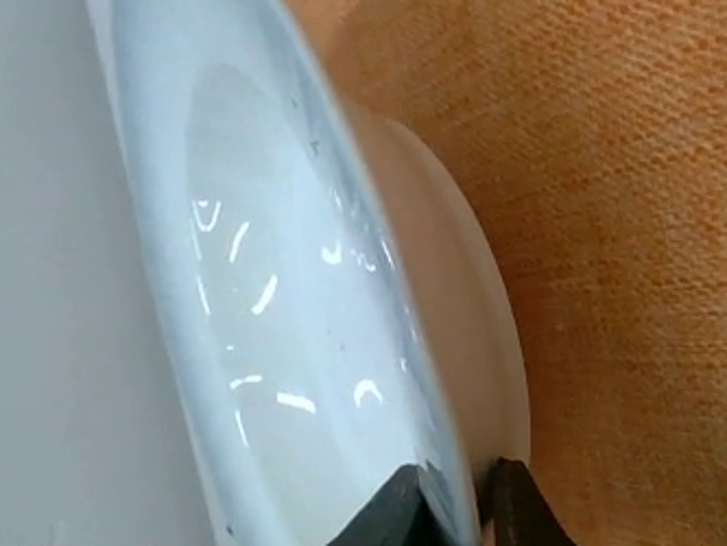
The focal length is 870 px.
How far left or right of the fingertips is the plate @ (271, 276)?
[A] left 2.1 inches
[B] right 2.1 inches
A
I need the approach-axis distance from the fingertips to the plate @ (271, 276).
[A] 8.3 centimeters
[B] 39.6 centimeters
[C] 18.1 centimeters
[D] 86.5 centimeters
A
